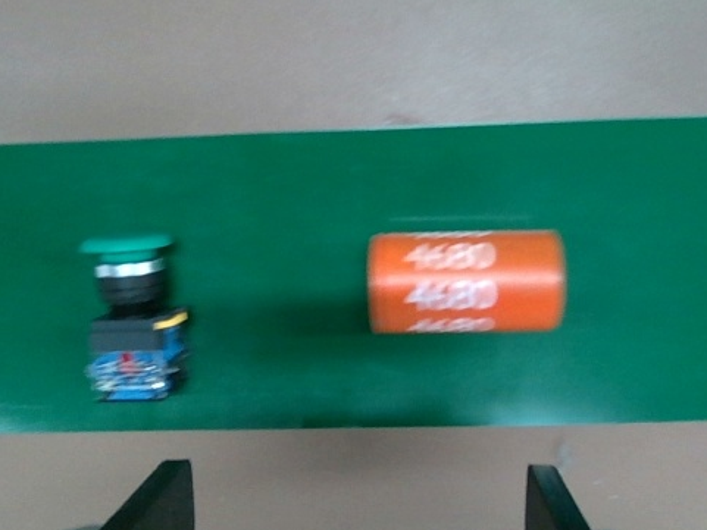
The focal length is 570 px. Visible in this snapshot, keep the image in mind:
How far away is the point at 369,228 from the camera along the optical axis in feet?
0.896

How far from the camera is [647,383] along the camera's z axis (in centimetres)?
26.5

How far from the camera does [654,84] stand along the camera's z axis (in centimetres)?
31.3

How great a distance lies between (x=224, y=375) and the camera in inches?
11.43

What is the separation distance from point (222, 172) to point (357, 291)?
0.086 metres

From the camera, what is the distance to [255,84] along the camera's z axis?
344 mm

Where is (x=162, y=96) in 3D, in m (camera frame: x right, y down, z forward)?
(-0.114, -0.101, 0.352)

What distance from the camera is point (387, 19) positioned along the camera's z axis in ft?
1.080

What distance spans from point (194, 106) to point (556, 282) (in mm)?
239

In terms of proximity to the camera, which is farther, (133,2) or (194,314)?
(133,2)

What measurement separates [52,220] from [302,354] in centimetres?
13.9

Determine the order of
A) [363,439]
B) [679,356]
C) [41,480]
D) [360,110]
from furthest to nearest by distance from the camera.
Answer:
[41,480], [363,439], [360,110], [679,356]

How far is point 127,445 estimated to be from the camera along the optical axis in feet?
1.264

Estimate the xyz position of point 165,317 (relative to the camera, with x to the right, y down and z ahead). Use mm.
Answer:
(-89, 25, 278)

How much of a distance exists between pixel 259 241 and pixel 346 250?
4.2cm

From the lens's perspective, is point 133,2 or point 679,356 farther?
point 133,2

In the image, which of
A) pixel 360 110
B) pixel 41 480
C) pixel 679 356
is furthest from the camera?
pixel 41 480

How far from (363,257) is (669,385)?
0.532 ft

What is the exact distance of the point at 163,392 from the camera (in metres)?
0.283

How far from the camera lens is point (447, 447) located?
1.175ft

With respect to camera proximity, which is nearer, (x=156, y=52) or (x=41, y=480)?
(x=156, y=52)

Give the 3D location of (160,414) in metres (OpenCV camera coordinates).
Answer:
(-0.097, 0.076, 0.296)

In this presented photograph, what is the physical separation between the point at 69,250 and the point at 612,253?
0.264 meters
